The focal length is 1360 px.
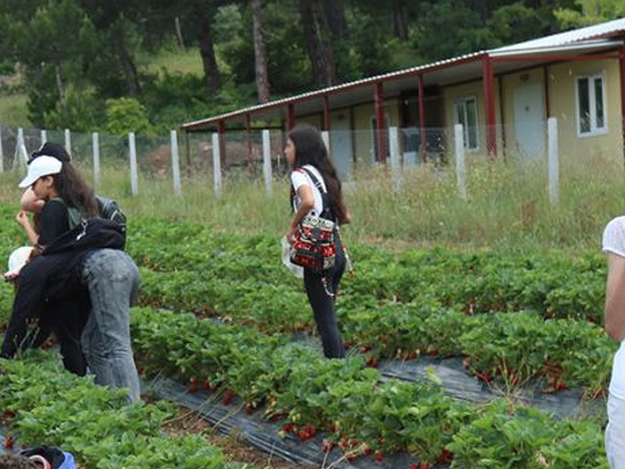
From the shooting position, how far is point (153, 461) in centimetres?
597

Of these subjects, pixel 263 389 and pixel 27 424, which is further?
pixel 263 389

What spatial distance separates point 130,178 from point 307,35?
2006 cm

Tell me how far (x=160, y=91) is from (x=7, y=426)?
3660 centimetres

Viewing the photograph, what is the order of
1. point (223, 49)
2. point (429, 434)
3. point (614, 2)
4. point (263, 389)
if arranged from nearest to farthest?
point (429, 434) < point (263, 389) < point (614, 2) < point (223, 49)

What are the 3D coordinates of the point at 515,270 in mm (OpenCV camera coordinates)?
(1647, 307, 11472)

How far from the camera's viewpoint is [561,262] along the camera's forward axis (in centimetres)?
1219

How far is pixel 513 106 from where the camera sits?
92.7 feet

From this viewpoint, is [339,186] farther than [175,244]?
No

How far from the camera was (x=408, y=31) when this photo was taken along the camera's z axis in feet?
146

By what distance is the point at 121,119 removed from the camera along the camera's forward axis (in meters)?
35.5

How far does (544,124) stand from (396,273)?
52.6 ft

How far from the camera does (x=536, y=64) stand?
2646 centimetres

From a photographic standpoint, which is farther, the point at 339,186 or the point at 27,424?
the point at 339,186

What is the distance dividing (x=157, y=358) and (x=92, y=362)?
1.34 meters

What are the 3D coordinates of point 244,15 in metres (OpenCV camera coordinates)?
(-2.84, -8.92, 56.42)

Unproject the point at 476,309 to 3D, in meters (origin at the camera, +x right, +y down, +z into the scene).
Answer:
(1.34, 0.63, 11.48)

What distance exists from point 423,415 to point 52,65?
34.9 meters

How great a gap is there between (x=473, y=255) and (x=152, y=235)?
18.7 feet

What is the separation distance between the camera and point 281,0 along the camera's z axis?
49.6 m

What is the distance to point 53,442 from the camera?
22.7 feet

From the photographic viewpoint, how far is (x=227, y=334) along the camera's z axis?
894cm

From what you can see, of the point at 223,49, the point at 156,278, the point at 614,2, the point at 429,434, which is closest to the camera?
the point at 429,434
